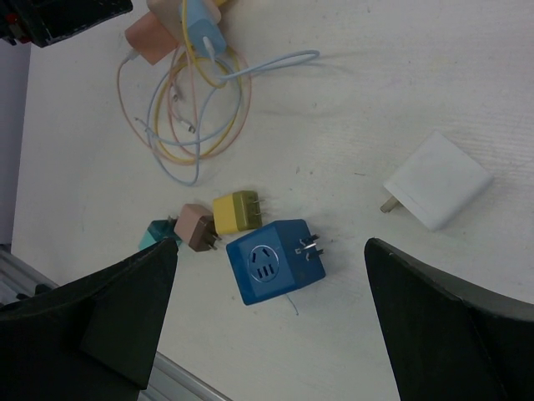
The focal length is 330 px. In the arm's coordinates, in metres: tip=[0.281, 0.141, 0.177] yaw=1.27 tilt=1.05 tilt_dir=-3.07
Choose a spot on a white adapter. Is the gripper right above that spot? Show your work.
White adapter: pixel (438, 180)
Going straight down, the gripper lands at: (372, 236)
Gap right in the picture ≈ 0.057 m
Gap up in the picture ≈ 0.042 m
Picture right, in the arm's axes = (cos(yaw), sin(yaw)) = (cos(1.27), sin(1.27)) = (0.296, 0.955)
Picture up, in the arm's axes = (-sin(yaw), cos(yaw)) = (-0.955, 0.296)
Move = gap right · picture right + gap up · picture up = 0.057 · (0.296, 0.955) + 0.042 · (-0.955, 0.296) = (-0.023, 0.067) m
Target = tip + move = (0.281, 0.141) + (-0.023, 0.067) = (0.258, 0.208) m
Distance to move = √((-0.023)² + 0.067²) = 0.071 m
Lined up (within 0.02 m)? 0.071 ≥ 0.02, so no
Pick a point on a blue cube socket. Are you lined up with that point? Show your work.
Blue cube socket: pixel (275, 261)
Going straight down, the gripper lands at: (372, 236)
Gap right in the picture ≈ -0.064 m
Gap up in the picture ≈ -0.020 m
Picture right, in the arm's axes = (cos(yaw), sin(yaw)) = (cos(1.27), sin(1.27)) = (0.296, 0.955)
Picture up, in the arm's axes = (-sin(yaw), cos(yaw)) = (-0.955, 0.296)
Move = gap right · picture right + gap up · picture up = -0.064 · (0.296, 0.955) + (-0.020) · (-0.955, 0.296) = (0.000, -0.067) m
Target = tip + move = (0.281, 0.141) + (0.000, -0.067) = (0.281, 0.074) m
Distance to move = √(0.000² + (-0.067)²) = 0.067 m
Lined up (within 0.02 m)? 0.067 ≥ 0.02, so no
